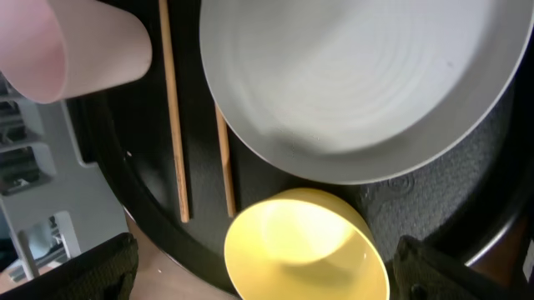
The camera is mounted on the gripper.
(1) In the camera frame, which vertical direction should the end effector take to move toward the plate located at (356, 82): up or down?
Solution: up
(2) Assuming the fingertips can cover 20cm in a straight line, is the yellow bowl located at (301, 254) close enough for them to reach? Return a boolean.
Solution: True
(3) From the gripper's fingertips, is the round black tray located at (123, 112) at most 20cm away in a straight line? Return a boolean.
Solution: False
(4) To bring the round black tray located at (123, 112) to the plate located at (356, 82), is the motion to the right or to the left in the image?
Solution: right
(5) The plate located at (356, 82) is where the round black tray located at (123, 112) needs to go. Does it have to move closer to the camera or farther from the camera?
Solution: closer
